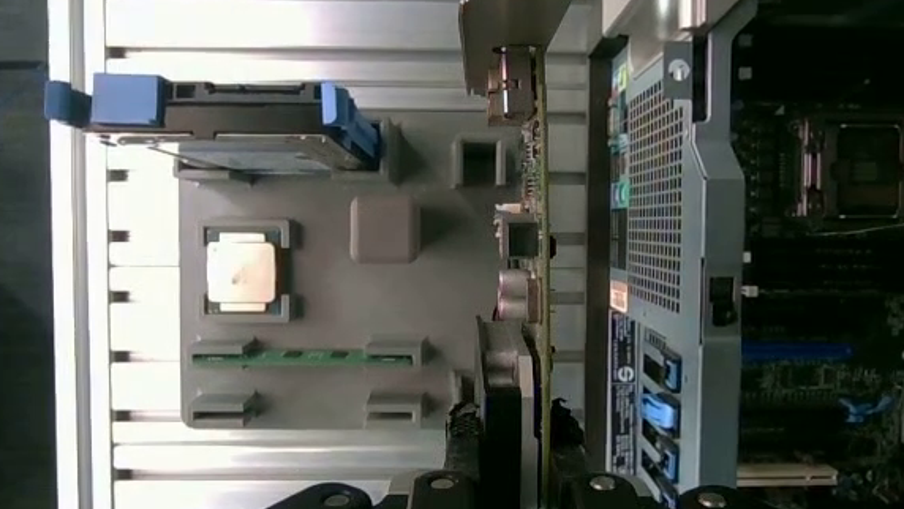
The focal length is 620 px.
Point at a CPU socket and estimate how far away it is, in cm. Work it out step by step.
Position in the image: (865, 162)
Edges: (862, 222), (864, 112)
Apparent size = sqrt((864 - 862)^2 + (222 - 112)^2) = 110 px
Real size: about 7.2 cm
Depth = focal length * real size / apparent size = 620 * 7.2 / 110 = 40.6 cm
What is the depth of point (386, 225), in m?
0.27
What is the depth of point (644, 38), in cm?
33.5
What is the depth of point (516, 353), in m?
0.14
